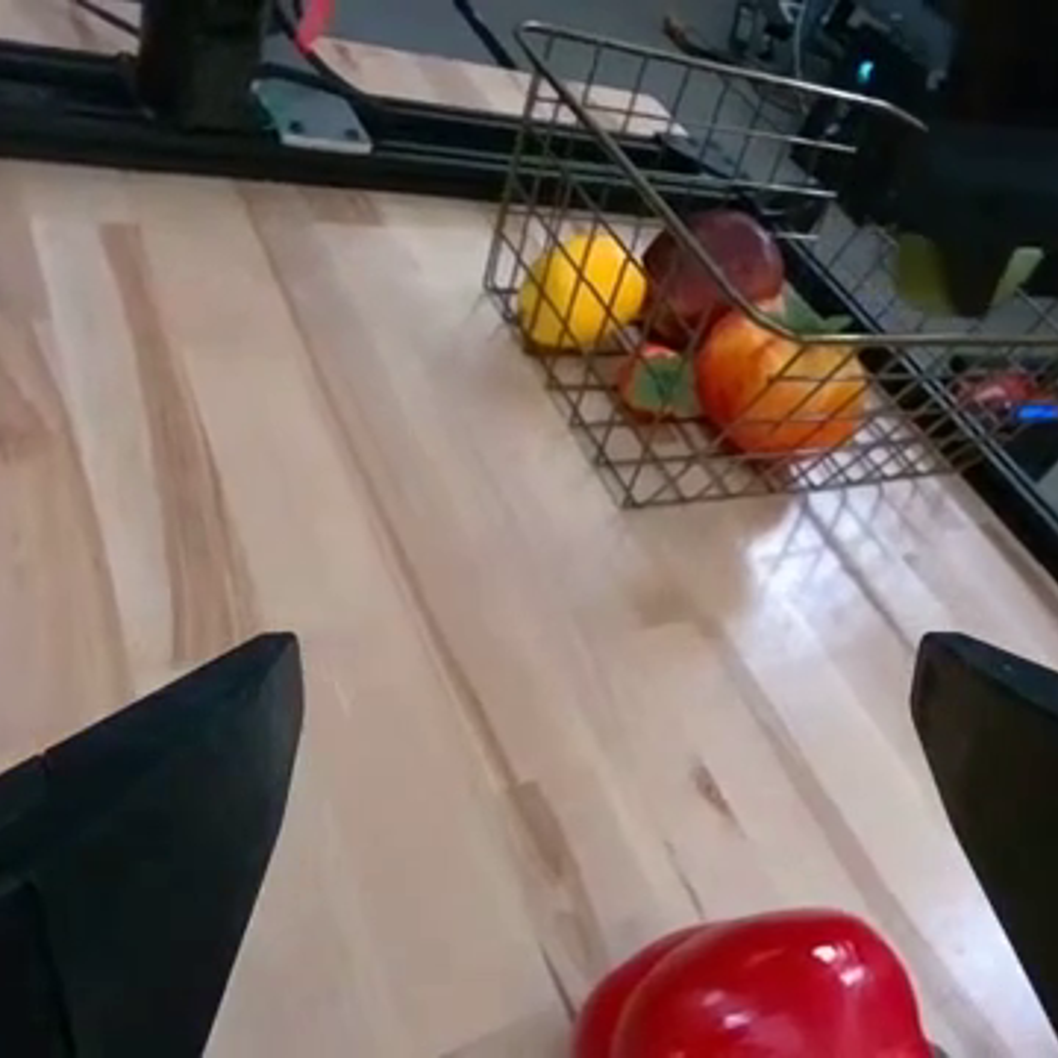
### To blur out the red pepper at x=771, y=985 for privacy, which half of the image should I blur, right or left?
Right

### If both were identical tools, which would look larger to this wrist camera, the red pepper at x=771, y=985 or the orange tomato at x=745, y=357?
The red pepper

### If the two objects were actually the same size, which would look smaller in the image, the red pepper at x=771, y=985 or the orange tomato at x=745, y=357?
The orange tomato

